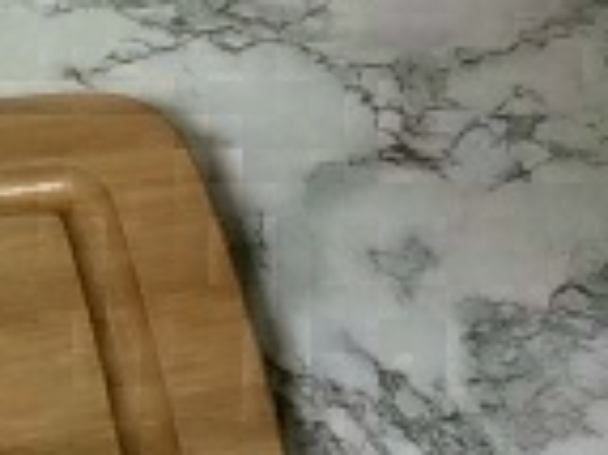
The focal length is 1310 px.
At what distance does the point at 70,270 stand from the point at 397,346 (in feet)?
0.203

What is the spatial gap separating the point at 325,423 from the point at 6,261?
6.5cm

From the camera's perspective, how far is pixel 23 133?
0.850ft

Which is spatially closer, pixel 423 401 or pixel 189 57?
pixel 423 401

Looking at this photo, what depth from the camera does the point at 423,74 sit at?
277 millimetres

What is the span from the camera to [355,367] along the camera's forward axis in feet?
0.847

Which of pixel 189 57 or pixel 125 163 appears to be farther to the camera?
pixel 189 57

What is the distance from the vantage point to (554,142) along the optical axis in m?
0.270

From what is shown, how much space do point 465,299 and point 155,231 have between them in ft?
0.200

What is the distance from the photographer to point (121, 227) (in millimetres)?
251

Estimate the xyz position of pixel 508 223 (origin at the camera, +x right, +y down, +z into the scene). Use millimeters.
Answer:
(41, -1, 265)

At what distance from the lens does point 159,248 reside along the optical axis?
24.9cm

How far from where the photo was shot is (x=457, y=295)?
0.261 metres

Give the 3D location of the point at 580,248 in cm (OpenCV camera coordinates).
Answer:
(5.5, 0.5, 26.2)

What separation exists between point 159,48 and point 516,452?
0.112m

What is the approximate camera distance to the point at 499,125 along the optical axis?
0.893 ft

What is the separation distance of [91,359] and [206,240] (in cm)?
2.8

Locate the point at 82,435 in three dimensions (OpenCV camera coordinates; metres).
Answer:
(-0.037, 0.035, 0.239)

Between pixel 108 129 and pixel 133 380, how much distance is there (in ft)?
0.159

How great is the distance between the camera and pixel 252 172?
0.896ft
